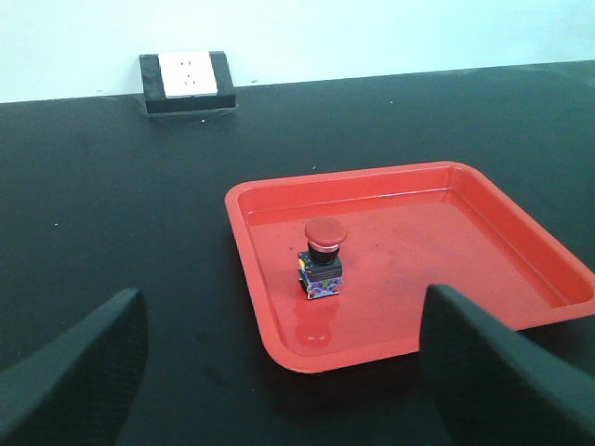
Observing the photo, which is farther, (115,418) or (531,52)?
(531,52)

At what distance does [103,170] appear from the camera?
614 mm

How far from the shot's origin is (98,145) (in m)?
0.67

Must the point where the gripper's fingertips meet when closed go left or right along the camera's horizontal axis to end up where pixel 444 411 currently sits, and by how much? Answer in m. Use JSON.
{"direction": "right", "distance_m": 0.035}

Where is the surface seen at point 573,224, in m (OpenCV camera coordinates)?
(0.348, 0.025, 0.565)

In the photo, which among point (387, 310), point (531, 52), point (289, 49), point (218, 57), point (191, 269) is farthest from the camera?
point (531, 52)

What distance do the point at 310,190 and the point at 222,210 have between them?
10.9cm

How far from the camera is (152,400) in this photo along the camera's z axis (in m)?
0.35

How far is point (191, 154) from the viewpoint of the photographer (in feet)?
2.15

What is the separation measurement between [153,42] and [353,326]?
1.964ft

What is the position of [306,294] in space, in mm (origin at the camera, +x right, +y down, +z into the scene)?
(18, 88, 443)

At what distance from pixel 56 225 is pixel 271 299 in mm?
267

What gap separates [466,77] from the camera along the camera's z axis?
954 millimetres

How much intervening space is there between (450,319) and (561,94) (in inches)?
38.61

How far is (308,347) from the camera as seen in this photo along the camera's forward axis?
0.40 metres

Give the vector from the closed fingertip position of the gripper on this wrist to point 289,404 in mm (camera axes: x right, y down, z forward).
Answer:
(1, 126, 236)

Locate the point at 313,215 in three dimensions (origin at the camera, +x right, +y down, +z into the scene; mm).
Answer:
(31, 14, 548)

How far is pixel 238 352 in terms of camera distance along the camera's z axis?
1.280 ft

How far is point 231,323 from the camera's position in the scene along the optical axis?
41.3cm

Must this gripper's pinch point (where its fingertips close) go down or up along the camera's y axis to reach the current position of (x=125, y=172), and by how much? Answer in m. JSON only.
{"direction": "up", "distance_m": 0.072}

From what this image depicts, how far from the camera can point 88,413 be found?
0.08 meters

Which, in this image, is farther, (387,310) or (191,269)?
(191,269)

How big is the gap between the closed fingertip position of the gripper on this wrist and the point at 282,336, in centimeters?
29.1

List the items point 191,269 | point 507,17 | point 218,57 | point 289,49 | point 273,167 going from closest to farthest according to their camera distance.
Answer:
point 191,269
point 273,167
point 218,57
point 289,49
point 507,17

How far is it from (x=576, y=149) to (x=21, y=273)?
2.558 feet

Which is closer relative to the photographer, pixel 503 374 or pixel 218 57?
pixel 503 374

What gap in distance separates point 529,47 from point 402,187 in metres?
0.67
